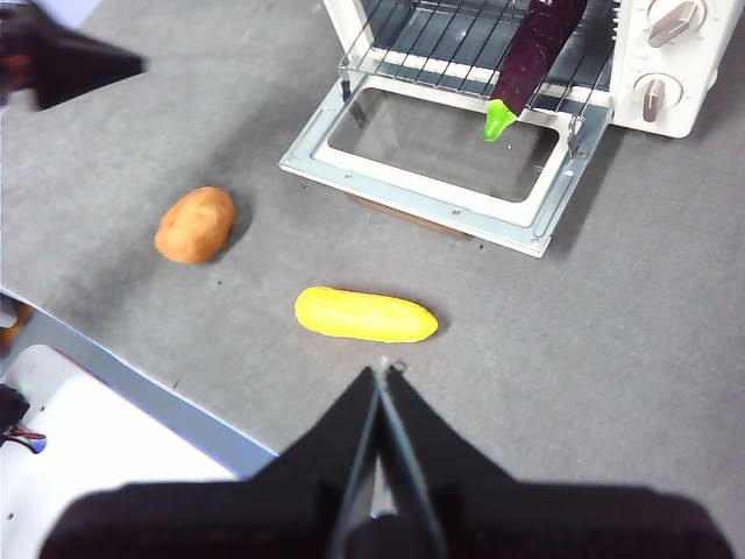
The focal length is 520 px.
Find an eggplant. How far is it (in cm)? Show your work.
Position in the image: (536, 52)
Endpoints: (506, 54), (546, 74)
Apparent size = sqrt((546 - 506)**2 + (74 - 54)**2) = 45 px
True size ~ 3.8 cm
Depth = focal length * true size / apparent size = 520 * 3.8 / 45 = 43.9 cm
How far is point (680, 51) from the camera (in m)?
0.386
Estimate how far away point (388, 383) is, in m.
0.118
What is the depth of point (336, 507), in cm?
7.1
